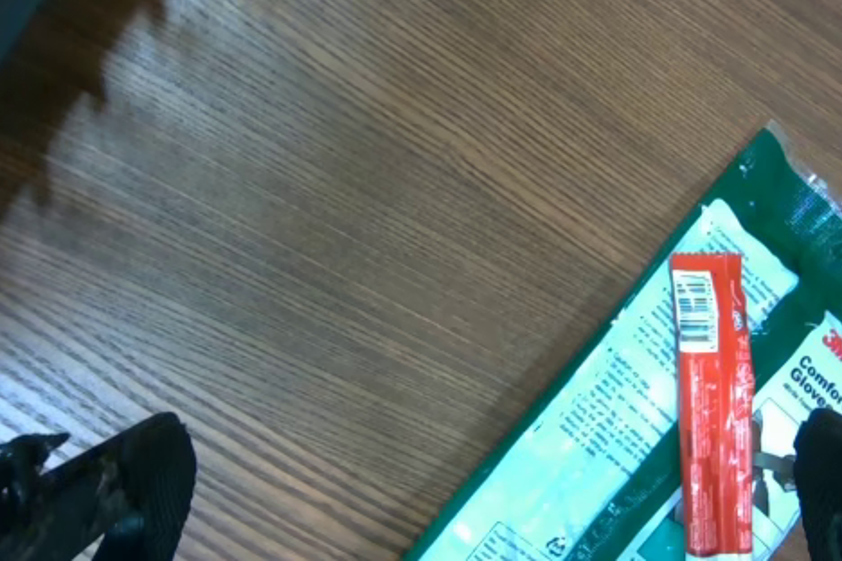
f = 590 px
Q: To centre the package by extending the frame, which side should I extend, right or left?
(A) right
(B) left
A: (A)
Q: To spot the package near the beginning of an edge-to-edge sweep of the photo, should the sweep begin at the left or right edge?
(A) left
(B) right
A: (B)
